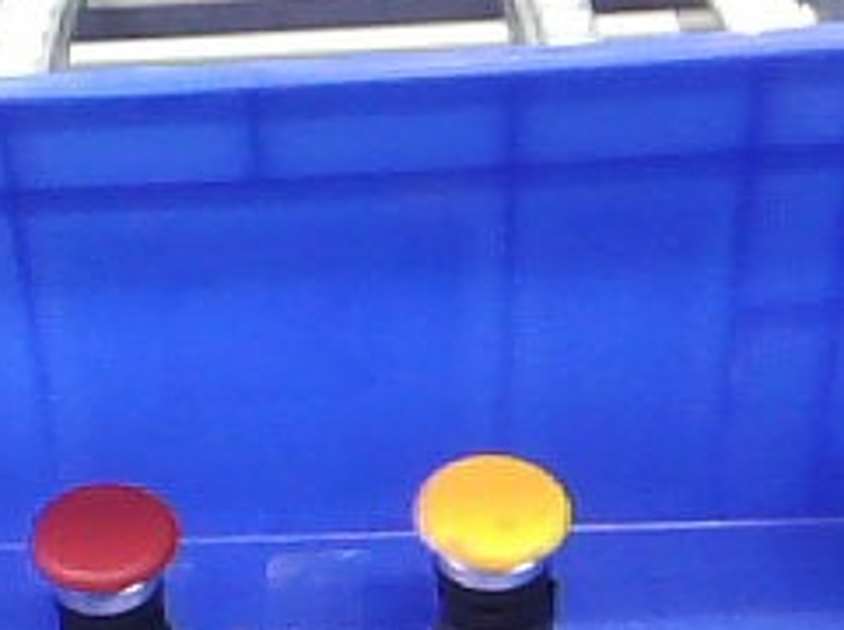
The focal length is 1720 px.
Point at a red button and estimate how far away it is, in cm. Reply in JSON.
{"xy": [106, 540], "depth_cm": 44.2}
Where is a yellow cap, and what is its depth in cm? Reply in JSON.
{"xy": [488, 509], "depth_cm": 43.7}
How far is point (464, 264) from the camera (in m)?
0.494
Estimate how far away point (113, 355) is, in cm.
51.4
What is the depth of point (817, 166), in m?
0.474
